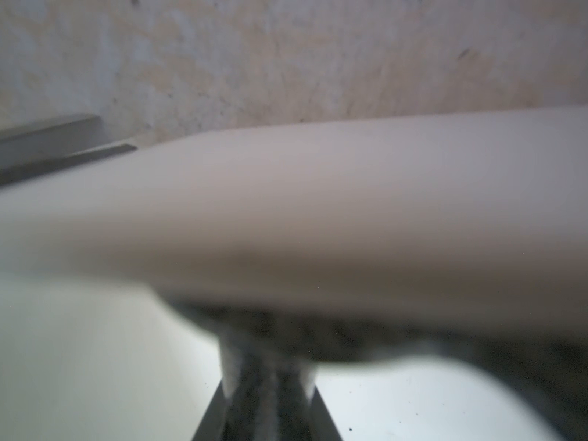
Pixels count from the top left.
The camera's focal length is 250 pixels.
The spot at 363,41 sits 7.2 cm from the camera.
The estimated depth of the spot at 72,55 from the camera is 7.7 cm.
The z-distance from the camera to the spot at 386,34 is 7.1 cm.
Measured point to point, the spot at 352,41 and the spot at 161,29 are 5.7 cm apart.
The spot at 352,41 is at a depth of 7.2 cm.
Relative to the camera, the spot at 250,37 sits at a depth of 7.3 cm.
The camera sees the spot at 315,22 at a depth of 7.1 cm.
